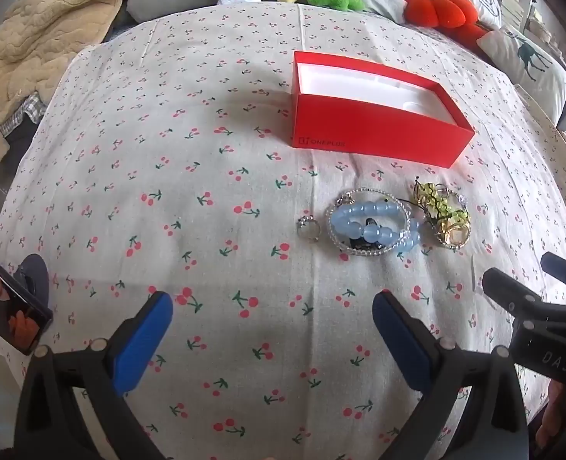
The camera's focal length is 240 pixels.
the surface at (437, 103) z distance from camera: 20 cm
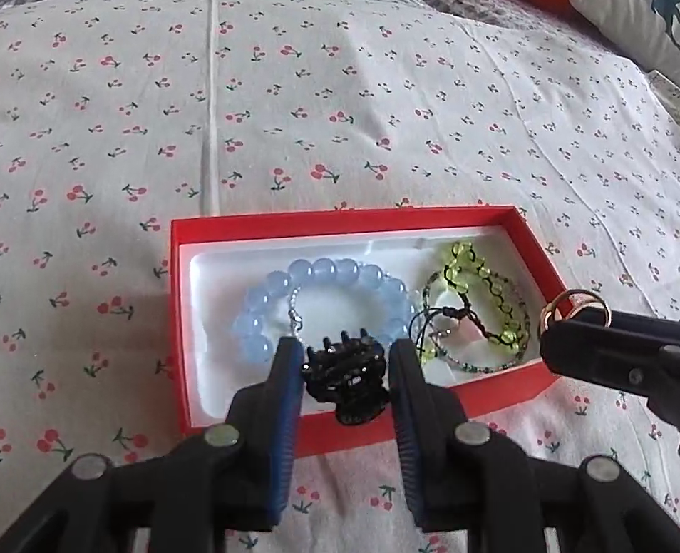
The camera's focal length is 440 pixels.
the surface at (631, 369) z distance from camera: 10 cm
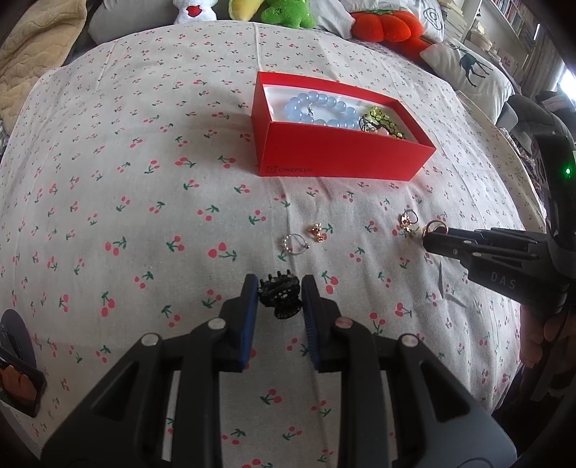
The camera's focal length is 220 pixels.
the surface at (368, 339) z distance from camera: 7 cm
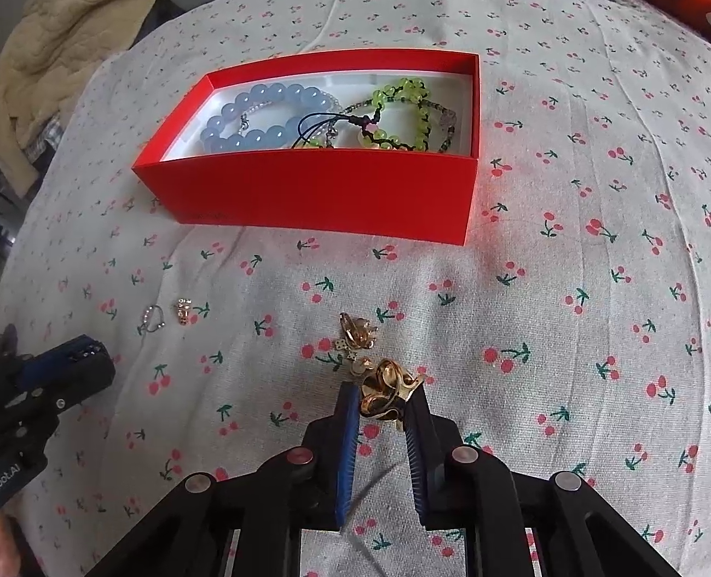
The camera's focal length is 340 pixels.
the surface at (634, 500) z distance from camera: 8 cm
